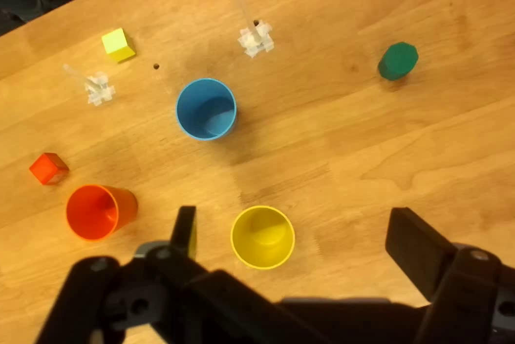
- For a 2 centimetres opening, is the yellow block at pixel (x=118, y=45) narrow enough? Reply YES or NO.
= NO
- How far off is the yellow cup at pixel (x=263, y=238) from the blue cup at pixel (x=205, y=109)? In cm, please. Leave out the unit.
= 20.4
- Give me the width of the red block at pixel (x=49, y=168), please. In cm, please. Leave out the unit.
= 4.7
